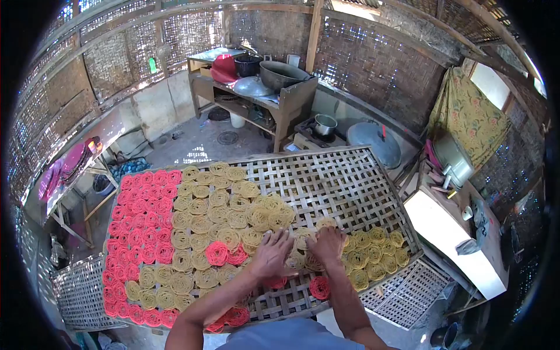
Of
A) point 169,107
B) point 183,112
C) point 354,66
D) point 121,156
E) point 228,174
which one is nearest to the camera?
point 228,174

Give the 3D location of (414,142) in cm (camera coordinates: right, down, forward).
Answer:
(113.0, -25.0, 118.8)

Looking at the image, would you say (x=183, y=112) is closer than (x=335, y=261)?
No

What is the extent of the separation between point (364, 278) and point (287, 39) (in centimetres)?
189.6

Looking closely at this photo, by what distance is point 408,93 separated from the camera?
1.047 metres

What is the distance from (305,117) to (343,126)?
1.187ft

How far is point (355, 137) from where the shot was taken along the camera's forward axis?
3.466ft

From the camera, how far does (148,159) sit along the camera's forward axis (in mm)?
1662

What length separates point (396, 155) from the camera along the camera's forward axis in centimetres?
100.7

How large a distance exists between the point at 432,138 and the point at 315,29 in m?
1.287

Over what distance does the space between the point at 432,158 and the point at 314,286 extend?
97.8cm

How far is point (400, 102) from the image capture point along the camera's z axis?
115.6 cm

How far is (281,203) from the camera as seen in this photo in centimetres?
57.1

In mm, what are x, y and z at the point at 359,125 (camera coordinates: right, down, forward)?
(538, -321, 1110)

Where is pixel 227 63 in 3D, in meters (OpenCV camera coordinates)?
(-0.505, -1.018, 1.402)

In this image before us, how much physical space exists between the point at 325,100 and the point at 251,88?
26.45 inches

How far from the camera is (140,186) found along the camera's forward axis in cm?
53.5

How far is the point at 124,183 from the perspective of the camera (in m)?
0.519

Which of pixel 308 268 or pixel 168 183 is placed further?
pixel 168 183

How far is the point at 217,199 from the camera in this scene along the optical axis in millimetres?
560

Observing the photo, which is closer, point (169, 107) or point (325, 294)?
point (325, 294)

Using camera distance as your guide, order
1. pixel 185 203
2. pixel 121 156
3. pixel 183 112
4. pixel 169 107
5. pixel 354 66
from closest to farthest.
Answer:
pixel 185 203
pixel 354 66
pixel 121 156
pixel 169 107
pixel 183 112

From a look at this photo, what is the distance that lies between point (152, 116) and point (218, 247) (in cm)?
196.9
